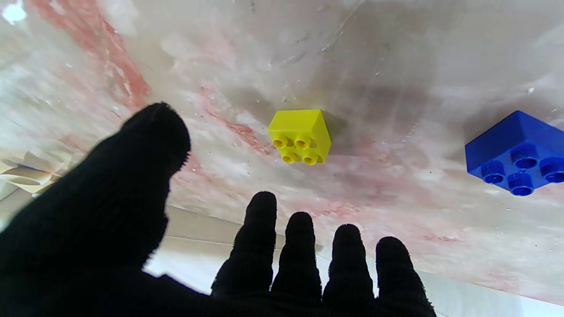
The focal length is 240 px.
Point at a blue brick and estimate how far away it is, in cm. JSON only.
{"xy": [517, 152], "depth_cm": 10.8}
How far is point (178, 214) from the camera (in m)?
0.449
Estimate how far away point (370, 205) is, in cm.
22.9
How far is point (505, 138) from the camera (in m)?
0.114
